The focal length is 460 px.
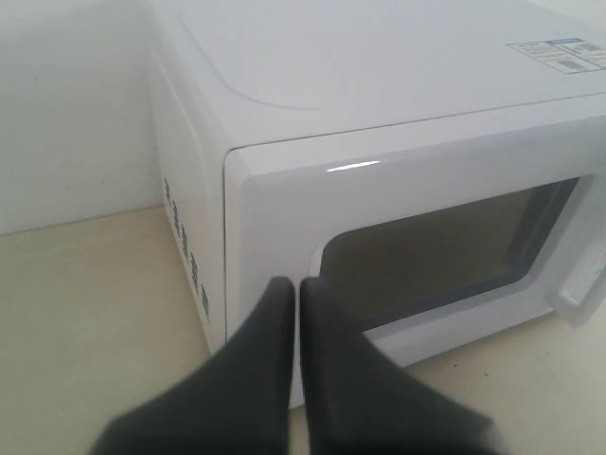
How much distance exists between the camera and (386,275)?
0.339 metres

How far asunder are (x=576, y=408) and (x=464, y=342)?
0.383ft

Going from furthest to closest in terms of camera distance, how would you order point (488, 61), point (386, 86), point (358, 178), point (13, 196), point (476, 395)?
point (13, 196), point (476, 395), point (488, 61), point (386, 86), point (358, 178)

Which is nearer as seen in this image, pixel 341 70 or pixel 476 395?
pixel 341 70

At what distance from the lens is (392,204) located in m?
0.266

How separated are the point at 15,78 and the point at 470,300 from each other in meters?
0.484

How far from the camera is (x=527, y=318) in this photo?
0.458 meters

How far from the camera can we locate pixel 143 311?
49.3cm

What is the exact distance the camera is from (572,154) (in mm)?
295

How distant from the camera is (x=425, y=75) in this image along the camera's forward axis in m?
0.324

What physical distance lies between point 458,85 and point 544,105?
5.4 cm

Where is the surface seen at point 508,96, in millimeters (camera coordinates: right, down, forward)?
(135, -71, 305)

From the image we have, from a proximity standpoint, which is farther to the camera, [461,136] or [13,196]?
[13,196]

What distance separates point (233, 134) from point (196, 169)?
88mm

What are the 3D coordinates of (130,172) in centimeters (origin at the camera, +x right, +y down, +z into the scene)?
(-21.1, -4.1, 57.8)

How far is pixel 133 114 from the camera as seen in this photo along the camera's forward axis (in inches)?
20.98

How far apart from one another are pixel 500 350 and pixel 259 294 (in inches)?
12.45

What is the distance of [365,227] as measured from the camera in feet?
0.931

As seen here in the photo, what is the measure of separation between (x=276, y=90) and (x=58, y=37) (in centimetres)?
29.5

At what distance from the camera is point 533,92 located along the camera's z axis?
0.311m

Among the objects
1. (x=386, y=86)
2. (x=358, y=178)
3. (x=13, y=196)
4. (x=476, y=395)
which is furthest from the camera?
(x=13, y=196)

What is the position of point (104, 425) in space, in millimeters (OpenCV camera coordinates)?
(-164, 183, 394)

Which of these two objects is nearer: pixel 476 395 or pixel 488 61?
pixel 488 61
